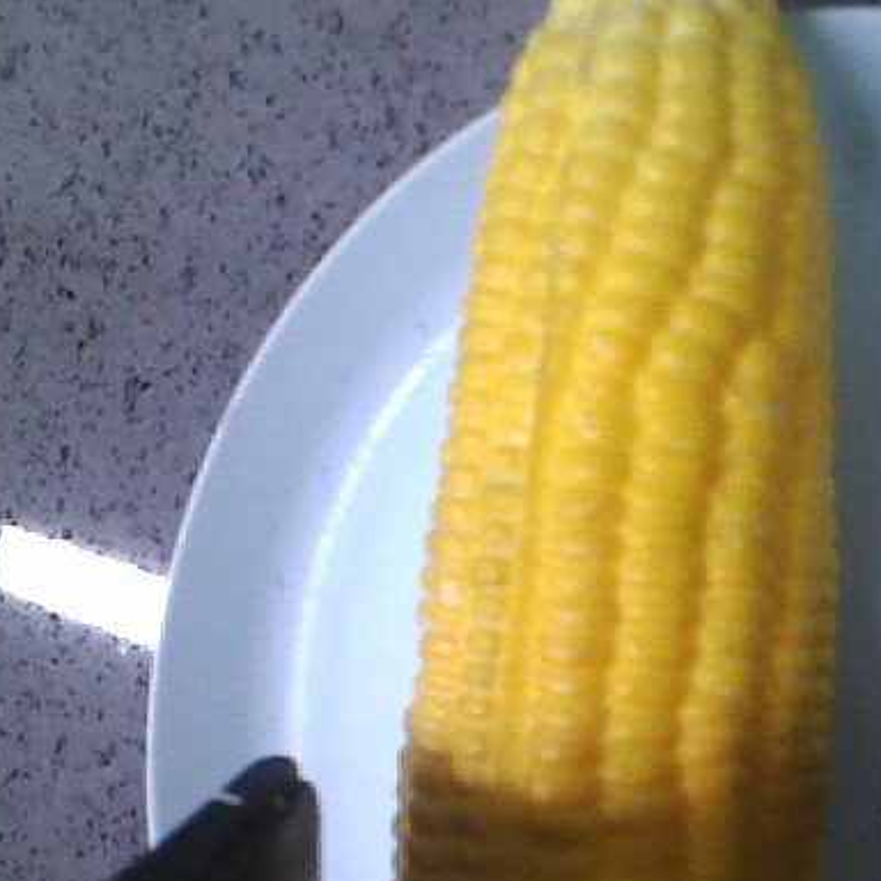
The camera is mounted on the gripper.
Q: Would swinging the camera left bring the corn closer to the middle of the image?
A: no
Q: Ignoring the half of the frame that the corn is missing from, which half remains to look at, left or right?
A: right
